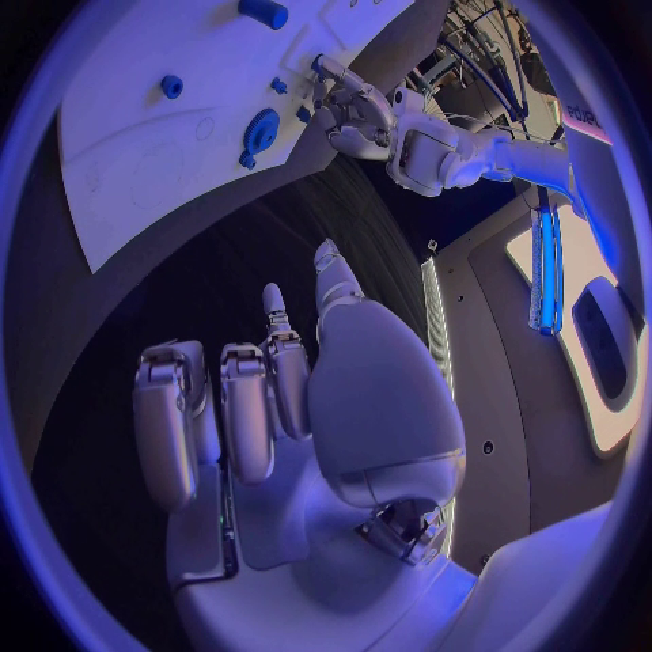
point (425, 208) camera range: 2.0 m
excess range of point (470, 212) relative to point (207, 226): 1.6 m
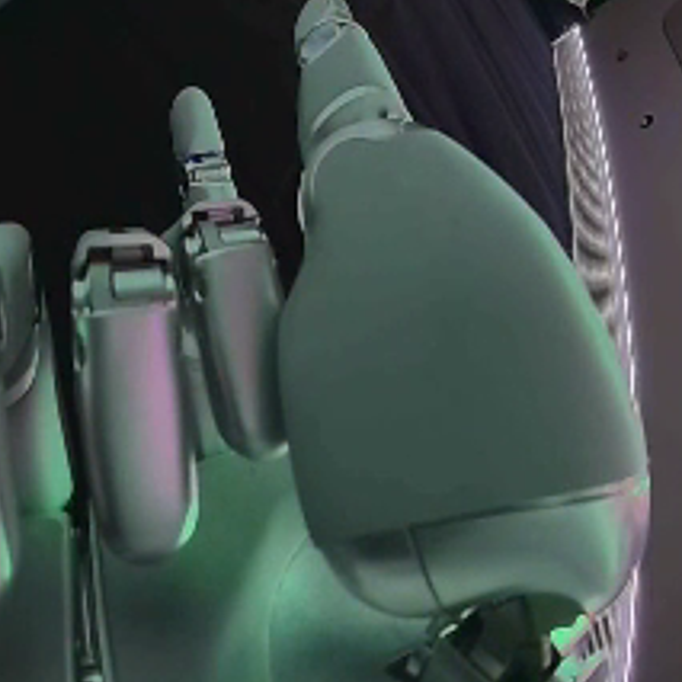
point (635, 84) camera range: 1.7 m
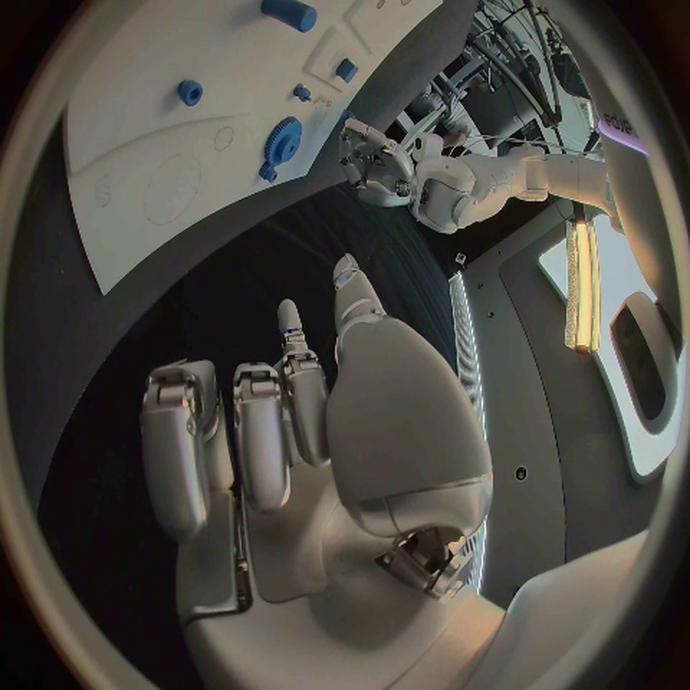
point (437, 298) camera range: 1.9 m
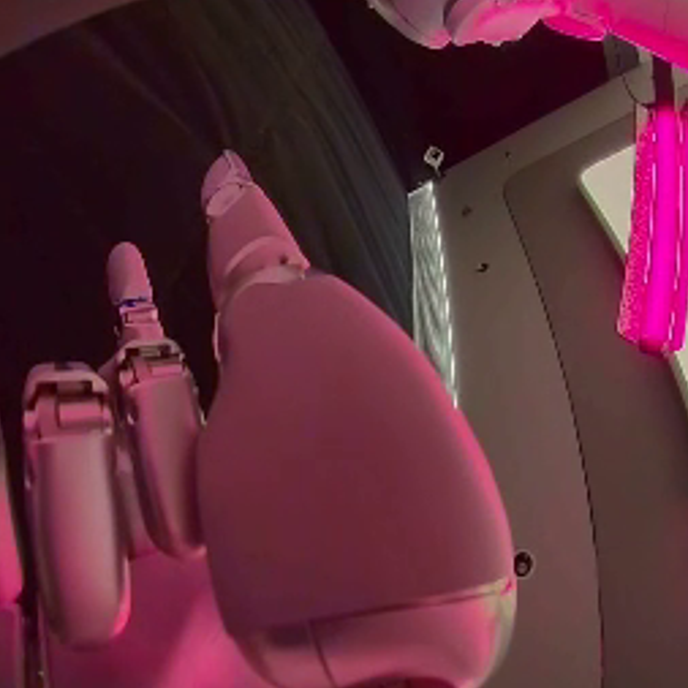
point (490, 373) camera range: 1.7 m
